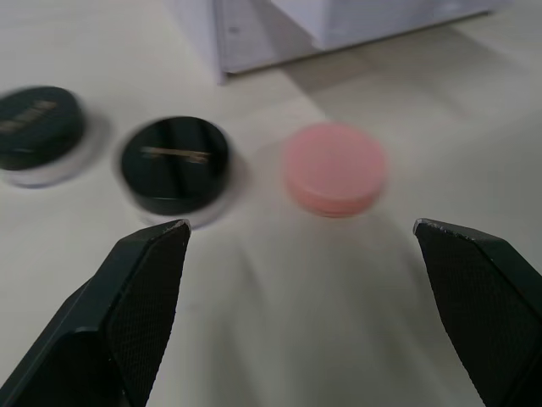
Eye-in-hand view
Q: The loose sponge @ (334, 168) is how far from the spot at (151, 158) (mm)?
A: Around 83 mm.
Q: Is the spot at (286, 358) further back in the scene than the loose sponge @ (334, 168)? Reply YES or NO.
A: NO.
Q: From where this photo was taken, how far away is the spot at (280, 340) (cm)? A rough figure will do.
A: Around 12 cm.
